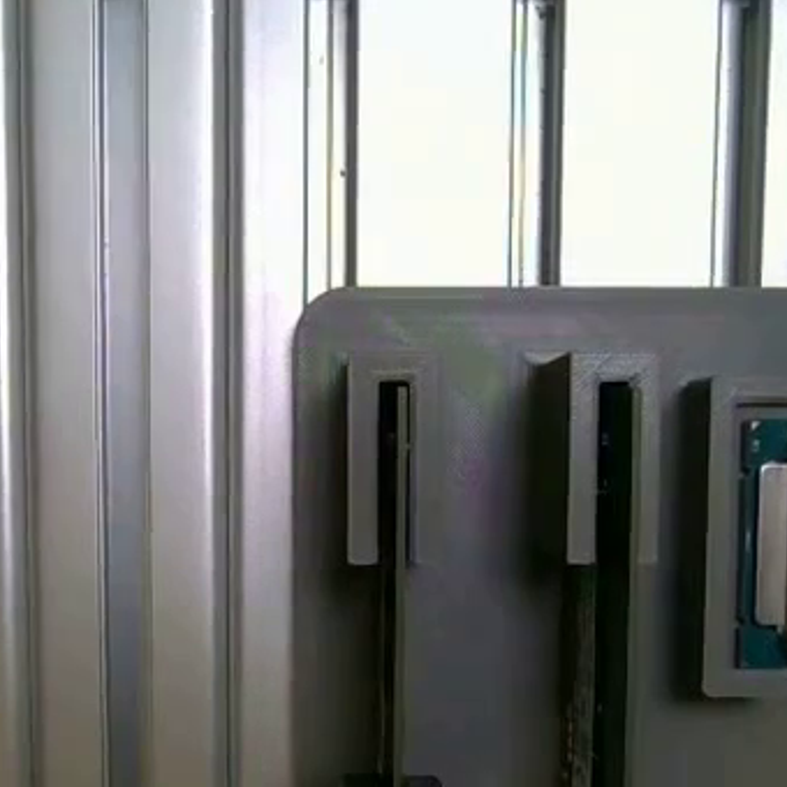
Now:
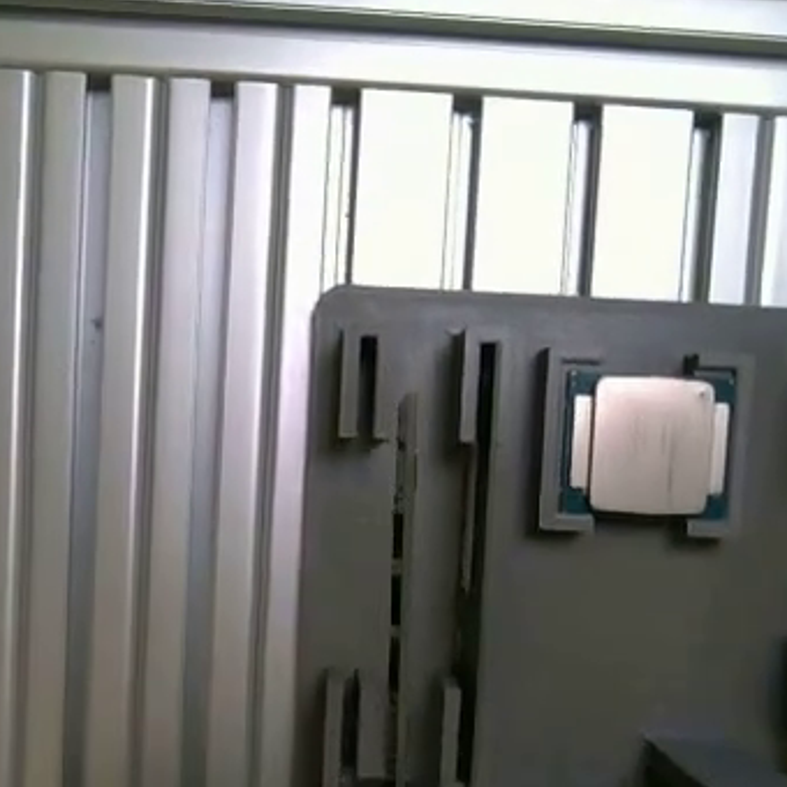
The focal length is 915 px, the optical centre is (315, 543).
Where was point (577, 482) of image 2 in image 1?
[768, 614]
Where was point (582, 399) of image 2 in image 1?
[772, 469]
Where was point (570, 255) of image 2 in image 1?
[722, 217]
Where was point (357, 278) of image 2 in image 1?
[366, 276]
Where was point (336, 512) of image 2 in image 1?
[350, 674]
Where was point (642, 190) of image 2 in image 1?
out of view
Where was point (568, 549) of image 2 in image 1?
[748, 713]
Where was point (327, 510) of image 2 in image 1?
[334, 670]
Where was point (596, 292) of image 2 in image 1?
[769, 278]
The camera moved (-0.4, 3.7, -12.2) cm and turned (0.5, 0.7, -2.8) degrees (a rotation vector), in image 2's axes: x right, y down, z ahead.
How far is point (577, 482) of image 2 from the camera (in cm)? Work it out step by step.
In image 1: (768, 614)
Lens distortion: small
Corrected for the turn = (768, 614) rotated by (-0.5, -0.7, 2.8) degrees = (750, 643)
Shift in x = 750 - 577 = 173 px
Pixels from centre = 750 - 315 = 435 px
Depth = (focal length * move right - pixels from centre * move ahead) / shift = (915 * (-0.4) - 435 * (-12.2)) / 173 = (-366 - (-5307)) / 173 = 4941 / 173 = 28.6 cm
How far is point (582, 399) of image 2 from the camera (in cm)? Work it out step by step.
In image 1: (772, 469)
Lens distortion: small
Corrected for the turn = (772, 469) rotated by (-0.5, -0.7, 2.8) degrees = (761, 499)
Shift in x = 761 - 582 = 179 px
Pixels from centre = 761 - 315 = 446 px
Depth = (focal length * move right - pixels from centre * move ahead) / shift = (915 * (-0.4) - 446 * (-12.2)) / 179 = (-366 - (-5441.2)) / 179 = 5075.2 / 179 = 28.4 cm
